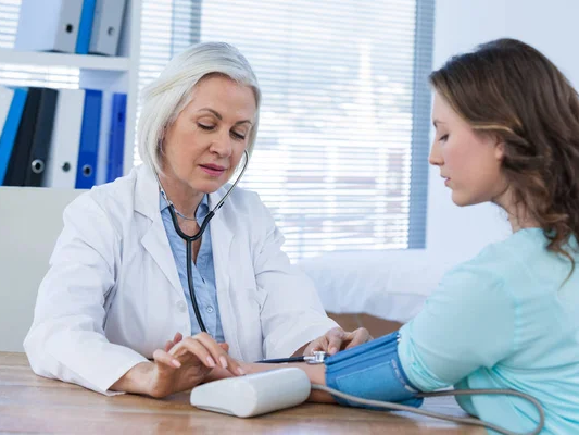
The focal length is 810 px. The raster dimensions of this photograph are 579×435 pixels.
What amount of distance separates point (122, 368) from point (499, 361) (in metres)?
0.58

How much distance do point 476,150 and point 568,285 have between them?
0.76 feet

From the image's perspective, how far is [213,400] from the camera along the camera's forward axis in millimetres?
1143

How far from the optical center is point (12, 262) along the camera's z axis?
2.13 m

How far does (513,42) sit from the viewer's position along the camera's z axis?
1.20m

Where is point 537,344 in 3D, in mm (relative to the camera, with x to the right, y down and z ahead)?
(328, 167, 1063)

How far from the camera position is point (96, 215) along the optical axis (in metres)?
1.64

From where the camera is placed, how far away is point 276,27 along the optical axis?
14.8ft

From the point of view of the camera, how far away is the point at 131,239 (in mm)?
1672

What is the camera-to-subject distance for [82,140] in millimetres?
2272

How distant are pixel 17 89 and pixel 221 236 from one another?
0.81 m

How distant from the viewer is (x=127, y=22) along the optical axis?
2.33 m

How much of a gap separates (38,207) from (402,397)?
1.32m

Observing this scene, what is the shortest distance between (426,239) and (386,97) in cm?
89

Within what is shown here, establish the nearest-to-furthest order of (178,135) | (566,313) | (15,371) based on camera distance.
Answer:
(566,313) < (15,371) < (178,135)

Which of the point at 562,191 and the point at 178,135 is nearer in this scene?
the point at 562,191

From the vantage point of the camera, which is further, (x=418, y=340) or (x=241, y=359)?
(x=241, y=359)

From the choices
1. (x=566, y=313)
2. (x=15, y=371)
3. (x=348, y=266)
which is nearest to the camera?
(x=566, y=313)

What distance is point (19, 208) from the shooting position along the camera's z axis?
2.14 meters

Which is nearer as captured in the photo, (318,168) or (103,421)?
(103,421)

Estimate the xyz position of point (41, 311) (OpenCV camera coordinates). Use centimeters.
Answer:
(-44, 17, 144)

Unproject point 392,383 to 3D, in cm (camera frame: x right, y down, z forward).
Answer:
(15, 24, 115)

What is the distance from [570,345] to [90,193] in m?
1.06
